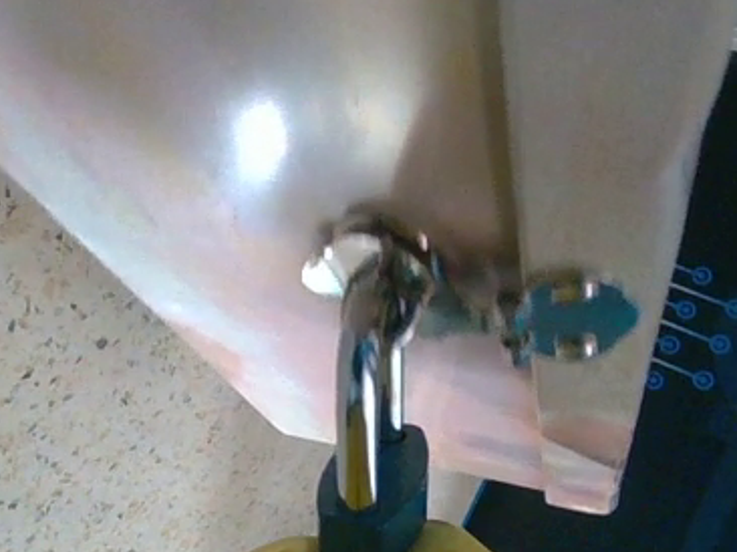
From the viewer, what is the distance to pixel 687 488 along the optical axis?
0.703 metres

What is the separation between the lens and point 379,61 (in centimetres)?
6.2

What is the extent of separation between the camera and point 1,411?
7.15 inches

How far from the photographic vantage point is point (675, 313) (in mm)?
753

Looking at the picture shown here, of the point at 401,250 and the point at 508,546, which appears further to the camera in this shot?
the point at 508,546

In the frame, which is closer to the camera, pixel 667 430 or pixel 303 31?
pixel 303 31

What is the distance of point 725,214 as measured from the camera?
76.7 centimetres

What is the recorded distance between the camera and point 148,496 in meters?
0.248

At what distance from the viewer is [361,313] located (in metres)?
0.080

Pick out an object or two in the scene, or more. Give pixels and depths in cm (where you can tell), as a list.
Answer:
- pink tin [208, 75]
- small dark padlock [371, 506]: 7.8 cm

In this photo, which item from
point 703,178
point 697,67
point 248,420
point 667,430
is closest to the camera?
point 697,67

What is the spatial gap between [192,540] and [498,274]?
0.775 ft

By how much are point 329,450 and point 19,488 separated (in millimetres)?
182

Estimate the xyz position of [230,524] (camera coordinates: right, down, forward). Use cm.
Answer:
(-5.5, 9.8, 30.6)

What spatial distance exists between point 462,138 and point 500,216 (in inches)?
0.42

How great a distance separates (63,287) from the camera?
185mm

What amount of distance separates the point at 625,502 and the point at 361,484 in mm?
705

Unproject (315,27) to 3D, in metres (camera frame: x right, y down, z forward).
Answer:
(-0.004, -0.019, 0.061)
